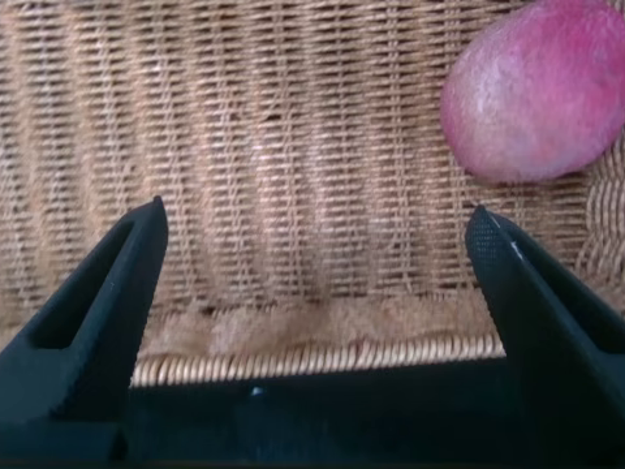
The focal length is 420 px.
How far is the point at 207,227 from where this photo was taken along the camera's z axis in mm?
214

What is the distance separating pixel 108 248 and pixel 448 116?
0.150 meters

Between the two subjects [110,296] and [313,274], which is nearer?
[110,296]

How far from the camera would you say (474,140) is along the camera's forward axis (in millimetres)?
176

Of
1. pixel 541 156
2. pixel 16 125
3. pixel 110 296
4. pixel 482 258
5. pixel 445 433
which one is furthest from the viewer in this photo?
pixel 445 433

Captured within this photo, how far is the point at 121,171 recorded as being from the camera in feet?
0.682

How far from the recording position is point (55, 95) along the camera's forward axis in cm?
20.2

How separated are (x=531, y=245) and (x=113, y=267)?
0.098 meters

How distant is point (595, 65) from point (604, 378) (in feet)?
0.387

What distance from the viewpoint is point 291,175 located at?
215 mm

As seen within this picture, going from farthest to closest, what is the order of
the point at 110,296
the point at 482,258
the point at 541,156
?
1. the point at 541,156
2. the point at 482,258
3. the point at 110,296

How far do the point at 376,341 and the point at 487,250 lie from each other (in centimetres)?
6.4

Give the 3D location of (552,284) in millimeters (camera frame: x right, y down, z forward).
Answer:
(54, 11, 98)

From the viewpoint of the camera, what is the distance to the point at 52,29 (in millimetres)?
198

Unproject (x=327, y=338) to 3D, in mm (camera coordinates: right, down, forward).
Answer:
(6, 42, 172)

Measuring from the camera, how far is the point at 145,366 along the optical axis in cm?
15.5

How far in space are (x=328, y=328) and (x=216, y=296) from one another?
2.64 inches

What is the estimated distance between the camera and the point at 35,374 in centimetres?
6.8

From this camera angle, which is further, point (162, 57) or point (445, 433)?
point (445, 433)

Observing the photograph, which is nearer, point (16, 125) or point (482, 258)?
point (482, 258)

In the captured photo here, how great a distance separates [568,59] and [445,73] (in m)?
0.072

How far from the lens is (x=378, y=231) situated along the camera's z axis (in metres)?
0.221

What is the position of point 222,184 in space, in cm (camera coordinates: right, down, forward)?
(-4.6, -2.5, 21.2)
